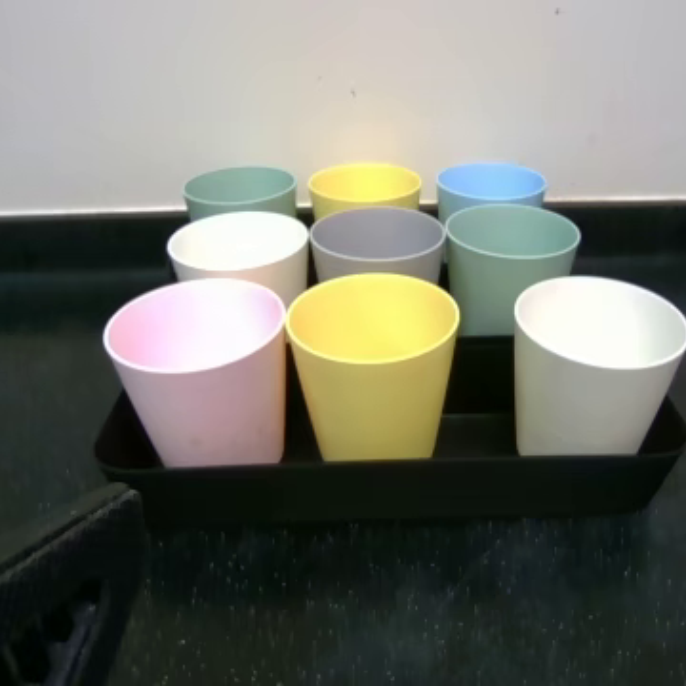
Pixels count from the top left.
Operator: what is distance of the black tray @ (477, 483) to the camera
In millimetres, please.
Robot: 273
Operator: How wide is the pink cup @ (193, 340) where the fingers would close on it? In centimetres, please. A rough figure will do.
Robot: 7
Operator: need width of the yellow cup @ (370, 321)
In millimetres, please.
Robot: 64
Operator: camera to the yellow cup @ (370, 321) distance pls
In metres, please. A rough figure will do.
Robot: 0.31
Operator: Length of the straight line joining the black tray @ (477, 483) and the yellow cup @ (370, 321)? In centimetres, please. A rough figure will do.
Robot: 10
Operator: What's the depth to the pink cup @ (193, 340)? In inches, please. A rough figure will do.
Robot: 12
